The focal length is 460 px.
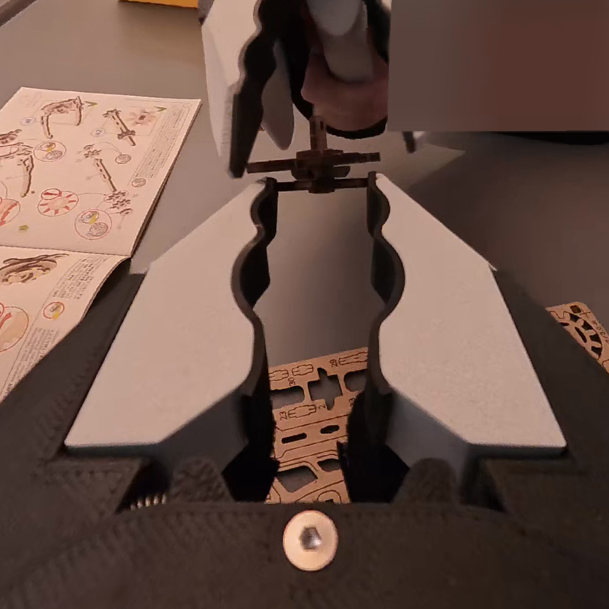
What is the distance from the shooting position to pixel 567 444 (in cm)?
6.6

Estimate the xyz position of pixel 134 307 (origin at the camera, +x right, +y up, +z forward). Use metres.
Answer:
(-0.031, 0.001, 0.089)

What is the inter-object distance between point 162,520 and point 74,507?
1.4cm

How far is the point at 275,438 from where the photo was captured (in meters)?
0.20

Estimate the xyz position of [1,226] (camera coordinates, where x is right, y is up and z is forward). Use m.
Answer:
(-0.171, 0.048, 0.266)

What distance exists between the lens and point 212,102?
131mm

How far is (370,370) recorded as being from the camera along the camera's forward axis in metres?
0.08

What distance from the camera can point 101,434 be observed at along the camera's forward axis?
0.233ft

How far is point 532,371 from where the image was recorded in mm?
75

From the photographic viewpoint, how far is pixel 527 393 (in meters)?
0.07

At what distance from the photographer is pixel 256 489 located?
0.642ft

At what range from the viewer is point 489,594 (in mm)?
51

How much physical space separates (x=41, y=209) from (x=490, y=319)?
27.3cm

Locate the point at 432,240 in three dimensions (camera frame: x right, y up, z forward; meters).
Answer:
(0.029, 0.015, 0.100)
